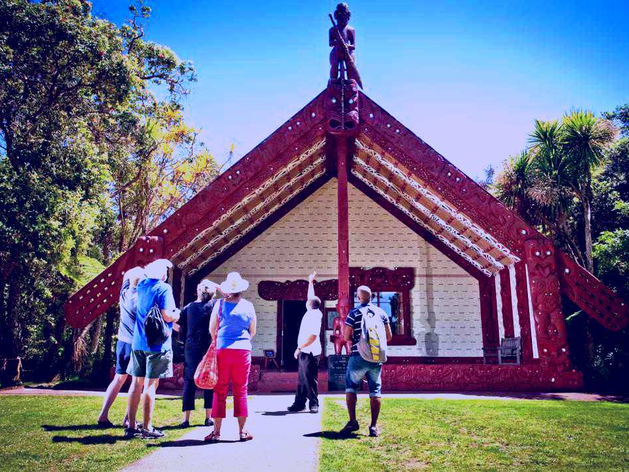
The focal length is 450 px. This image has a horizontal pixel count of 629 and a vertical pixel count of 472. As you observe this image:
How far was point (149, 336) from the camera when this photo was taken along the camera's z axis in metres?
4.47

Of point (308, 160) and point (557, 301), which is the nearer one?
point (557, 301)

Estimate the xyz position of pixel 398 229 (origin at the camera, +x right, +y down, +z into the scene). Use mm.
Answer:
(2989, -247, 16100)

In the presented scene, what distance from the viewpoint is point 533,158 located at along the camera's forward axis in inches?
629

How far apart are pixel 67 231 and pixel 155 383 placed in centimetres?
847

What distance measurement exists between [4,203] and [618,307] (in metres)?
13.8

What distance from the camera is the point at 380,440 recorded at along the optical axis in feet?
14.8

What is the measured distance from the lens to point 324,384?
10038 millimetres

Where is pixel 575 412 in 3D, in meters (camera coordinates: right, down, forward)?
(3.80, 2.56, 6.58)

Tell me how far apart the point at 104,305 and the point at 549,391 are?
385 inches

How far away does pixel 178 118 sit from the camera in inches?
804

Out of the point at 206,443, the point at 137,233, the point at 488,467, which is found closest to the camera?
the point at 488,467

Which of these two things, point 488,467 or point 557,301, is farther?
point 557,301

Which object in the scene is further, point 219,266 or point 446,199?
point 219,266

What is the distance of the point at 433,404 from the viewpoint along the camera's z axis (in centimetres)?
728

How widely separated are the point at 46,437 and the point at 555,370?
9124mm

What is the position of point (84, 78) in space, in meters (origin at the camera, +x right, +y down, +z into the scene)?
(-6.48, -4.44, 12.85)

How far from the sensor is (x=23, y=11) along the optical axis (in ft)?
36.8

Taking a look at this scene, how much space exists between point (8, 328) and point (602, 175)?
2259 cm

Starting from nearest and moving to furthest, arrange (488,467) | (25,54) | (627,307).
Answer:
(488,467) → (627,307) → (25,54)

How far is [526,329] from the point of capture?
1176cm

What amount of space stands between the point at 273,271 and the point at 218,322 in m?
11.4

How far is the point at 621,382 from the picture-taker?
11.1 m
